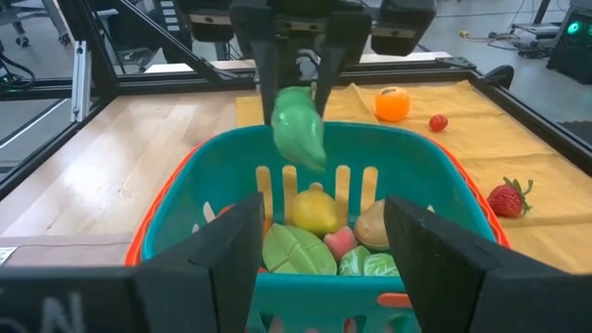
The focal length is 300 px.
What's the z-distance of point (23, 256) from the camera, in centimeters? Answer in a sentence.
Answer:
Point (23, 256) sits 28.9 centimeters from the camera.
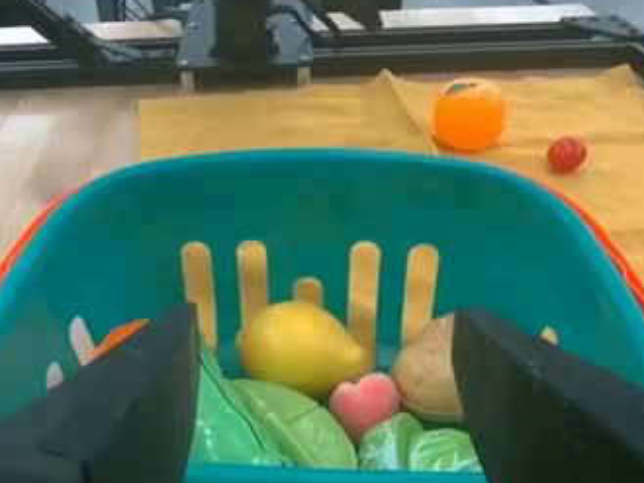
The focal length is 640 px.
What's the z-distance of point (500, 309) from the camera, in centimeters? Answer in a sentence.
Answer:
Point (500, 309) sits 28.8 centimeters from the camera.
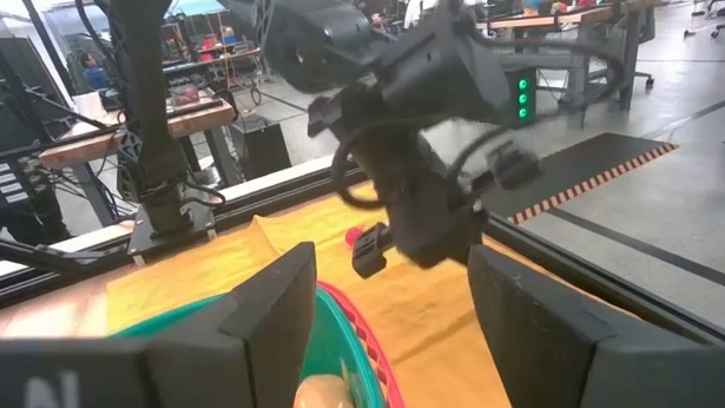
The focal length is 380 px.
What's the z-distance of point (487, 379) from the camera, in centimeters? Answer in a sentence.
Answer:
Point (487, 379) sits 29.7 centimeters from the camera.
